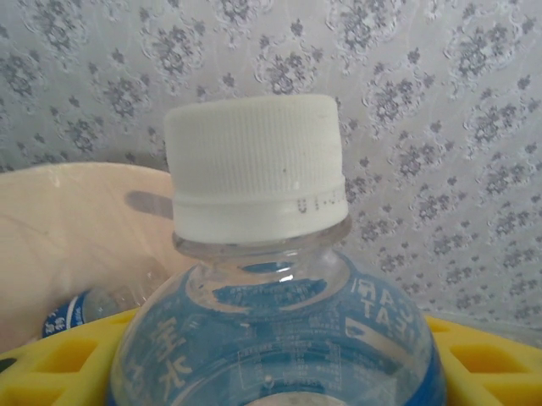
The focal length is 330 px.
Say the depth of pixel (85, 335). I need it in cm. 7.2 centimeters.
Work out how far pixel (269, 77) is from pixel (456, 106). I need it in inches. Looks like 7.9 inches.
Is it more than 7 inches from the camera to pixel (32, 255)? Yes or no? yes
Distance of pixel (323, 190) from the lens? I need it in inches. Looks like 2.8 inches.
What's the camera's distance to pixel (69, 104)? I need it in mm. About 383 millimeters.
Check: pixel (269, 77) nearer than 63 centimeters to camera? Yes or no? yes
